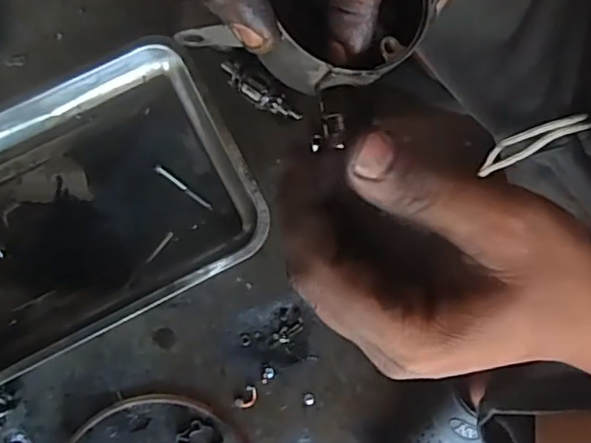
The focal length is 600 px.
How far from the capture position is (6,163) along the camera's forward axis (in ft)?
2.105

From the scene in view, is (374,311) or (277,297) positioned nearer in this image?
(374,311)

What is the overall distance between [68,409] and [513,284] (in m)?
0.547

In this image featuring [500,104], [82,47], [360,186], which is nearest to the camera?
[360,186]

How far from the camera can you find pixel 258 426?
612 mm

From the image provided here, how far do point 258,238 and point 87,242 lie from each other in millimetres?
186

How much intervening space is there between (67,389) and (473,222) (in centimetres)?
54.7

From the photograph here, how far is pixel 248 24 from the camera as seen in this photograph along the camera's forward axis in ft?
0.580

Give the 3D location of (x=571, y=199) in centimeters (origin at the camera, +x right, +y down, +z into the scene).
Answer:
(17.0, -1.4, 36.5)

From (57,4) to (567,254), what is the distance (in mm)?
656

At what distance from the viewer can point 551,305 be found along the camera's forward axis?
194 millimetres

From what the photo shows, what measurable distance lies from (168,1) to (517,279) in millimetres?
601

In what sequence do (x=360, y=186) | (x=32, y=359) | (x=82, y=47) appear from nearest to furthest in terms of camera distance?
(x=360, y=186) < (x=32, y=359) < (x=82, y=47)

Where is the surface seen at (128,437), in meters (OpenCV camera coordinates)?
(-0.165, 0.214, 0.614)

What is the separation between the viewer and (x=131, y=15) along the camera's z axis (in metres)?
0.680

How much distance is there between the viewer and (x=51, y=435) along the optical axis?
0.615 metres

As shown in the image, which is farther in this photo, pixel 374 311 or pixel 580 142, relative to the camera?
pixel 580 142

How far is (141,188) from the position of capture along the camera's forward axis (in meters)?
0.643

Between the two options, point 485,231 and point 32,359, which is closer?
point 485,231

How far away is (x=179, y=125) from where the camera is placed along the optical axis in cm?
64.5

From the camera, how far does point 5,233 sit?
0.637 metres

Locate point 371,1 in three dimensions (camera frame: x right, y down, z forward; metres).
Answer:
(0.024, -0.070, 0.186)

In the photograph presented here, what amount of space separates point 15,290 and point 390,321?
1.768 ft
